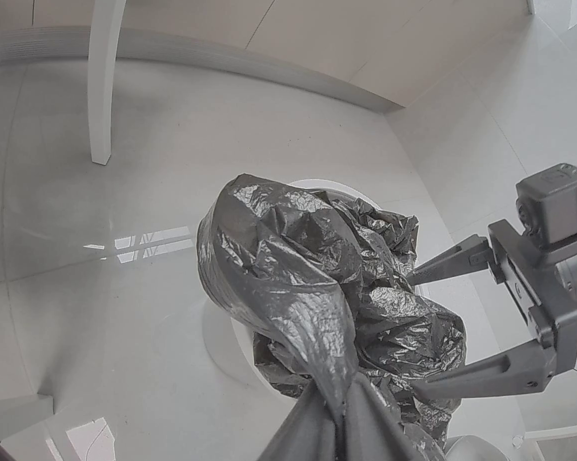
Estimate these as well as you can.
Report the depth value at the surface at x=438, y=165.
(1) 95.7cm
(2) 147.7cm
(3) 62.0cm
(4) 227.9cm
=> (1)
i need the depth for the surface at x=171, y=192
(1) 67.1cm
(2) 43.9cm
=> (2)
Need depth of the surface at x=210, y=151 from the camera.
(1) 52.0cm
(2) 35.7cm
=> (1)
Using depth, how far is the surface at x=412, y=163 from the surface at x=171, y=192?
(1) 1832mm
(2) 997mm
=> (2)
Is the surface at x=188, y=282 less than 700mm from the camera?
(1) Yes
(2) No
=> (1)
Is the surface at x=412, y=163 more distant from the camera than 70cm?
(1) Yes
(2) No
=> (1)
